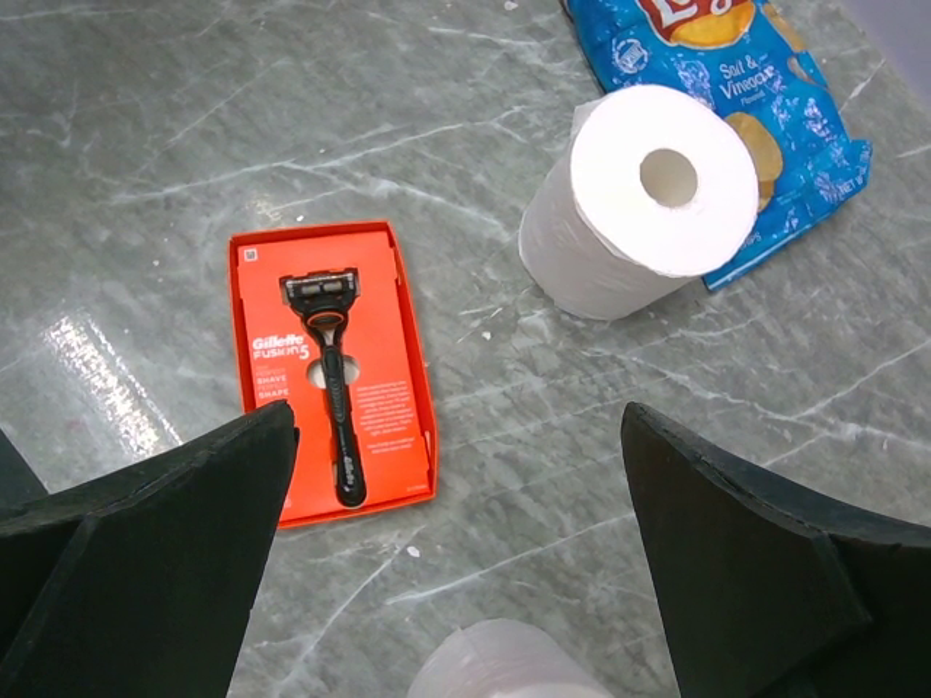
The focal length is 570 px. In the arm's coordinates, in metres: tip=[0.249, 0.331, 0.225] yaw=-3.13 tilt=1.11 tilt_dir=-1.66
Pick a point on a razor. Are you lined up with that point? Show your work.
Razor: pixel (322, 298)
Where the gripper would land if it went straight down: (408, 449)
Error right in the image ≈ -0.055 m
Error up in the image ≈ 0.089 m
Image right, in the arm's axes = (cos(yaw), sin(yaw)) = (cos(-3.13), sin(-3.13)) = (-1.000, -0.012)
Image up, in the arm's axes = (-sin(yaw), cos(yaw)) = (0.012, -1.000)
Move = error right × image right + error up × image up = -0.055 × (-1.000, -0.012) + 0.089 × (0.012, -1.000) = (0.056, -0.088) m
Target = tip + move = (0.249, 0.331) + (0.056, -0.088) = (0.305, 0.243) m
Length of the move = √(0.056² + (-0.088)²) = 0.104 m
Lined up (within 0.02 m)? 0.104 ≥ 0.02, so no
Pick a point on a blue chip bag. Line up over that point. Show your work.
Blue chip bag: pixel (732, 54)
Where the gripper would land if it went straight down: (408, 449)
Error right in the image ≈ 0.227 m
Error up in the image ≈ 0.289 m
Image right, in the arm's axes = (cos(yaw), sin(yaw)) = (cos(-3.13), sin(-3.13)) = (-1.000, -0.012)
Image up, in the arm's axes = (-sin(yaw), cos(yaw)) = (0.012, -1.000)
Move = error right × image right + error up × image up = 0.227 × (-1.000, -0.012) + 0.289 × (0.012, -1.000) = (-0.224, -0.292) m
Target = tip + move = (0.249, 0.331) + (-0.224, -0.292) = (0.025, 0.039) m
Length of the move = √((-0.224)² + (-0.292)²) = 0.368 m
Lined up to begin with (within 0.02 m)? 0.368 ≥ 0.02, so no
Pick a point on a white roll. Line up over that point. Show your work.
White roll: pixel (648, 204)
Where the gripper would land if it went straight down: (408, 449)
Error right in the image ≈ 0.117 m
Error up in the image ≈ 0.127 m
Image right, in the arm's axes = (cos(yaw), sin(yaw)) = (cos(-3.13), sin(-3.13)) = (-1.000, -0.012)
Image up, in the arm's axes = (-sin(yaw), cos(yaw)) = (0.012, -1.000)
Move = error right × image right + error up × image up = 0.117 × (-1.000, -0.012) + 0.127 × (0.012, -1.000) = (-0.115, -0.128) m
Target = tip + move = (0.249, 0.331) + (-0.115, -0.128) = (0.134, 0.203) m
Length of the move = √((-0.115)² + (-0.128)²) = 0.172 m
Lined up to begin with (within 0.02 m)? 0.172 ≥ 0.02, so no
